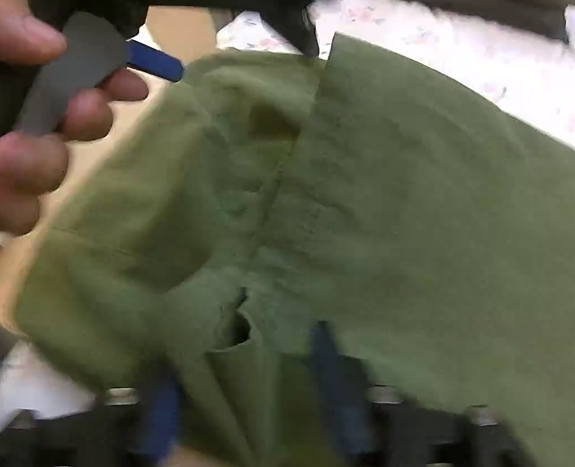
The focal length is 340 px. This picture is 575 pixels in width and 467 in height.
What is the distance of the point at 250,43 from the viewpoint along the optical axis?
0.41 metres

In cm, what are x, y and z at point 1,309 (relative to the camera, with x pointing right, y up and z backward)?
(-99.0, -26.1, -87.1)

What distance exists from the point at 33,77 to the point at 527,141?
26.3 cm

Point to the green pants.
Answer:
(433,219)

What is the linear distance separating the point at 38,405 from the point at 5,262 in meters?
1.23

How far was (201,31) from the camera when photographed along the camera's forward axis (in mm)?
745

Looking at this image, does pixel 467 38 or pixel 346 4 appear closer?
pixel 467 38

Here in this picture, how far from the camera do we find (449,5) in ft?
1.27

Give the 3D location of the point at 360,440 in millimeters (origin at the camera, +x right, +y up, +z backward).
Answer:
(16, -43, -62)

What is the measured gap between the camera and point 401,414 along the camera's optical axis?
6.7 centimetres

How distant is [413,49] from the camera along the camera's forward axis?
1.126ft

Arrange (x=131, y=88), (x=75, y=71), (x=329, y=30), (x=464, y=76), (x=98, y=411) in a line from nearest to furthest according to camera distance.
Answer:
(x=98, y=411) → (x=75, y=71) → (x=131, y=88) → (x=464, y=76) → (x=329, y=30)

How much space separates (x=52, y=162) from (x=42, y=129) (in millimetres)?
15

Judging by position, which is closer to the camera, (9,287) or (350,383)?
(350,383)

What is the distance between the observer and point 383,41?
0.36 m

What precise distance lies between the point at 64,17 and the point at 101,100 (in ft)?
0.14

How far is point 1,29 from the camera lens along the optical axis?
2.63 inches

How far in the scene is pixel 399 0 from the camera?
420 mm
